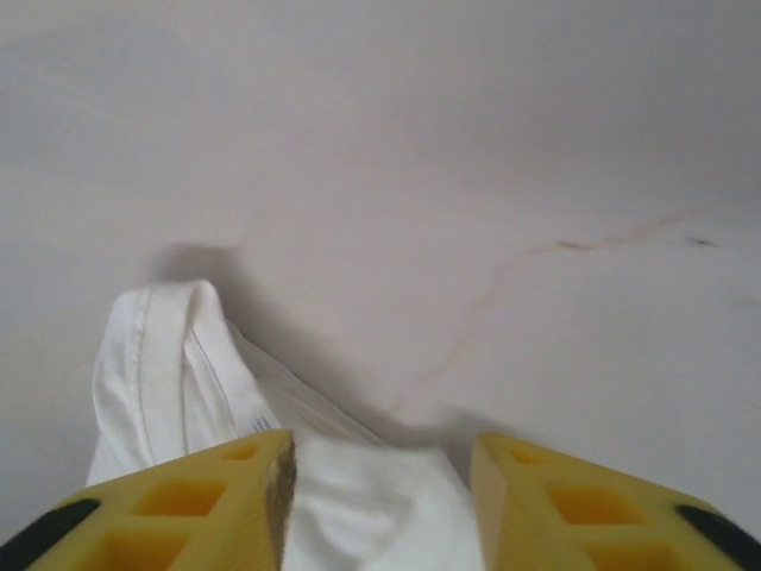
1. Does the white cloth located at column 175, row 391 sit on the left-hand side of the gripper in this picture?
yep
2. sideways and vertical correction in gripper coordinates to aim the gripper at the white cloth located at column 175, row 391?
10.2 cm left; 7.8 cm down
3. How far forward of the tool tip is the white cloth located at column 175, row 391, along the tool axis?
11.1 cm
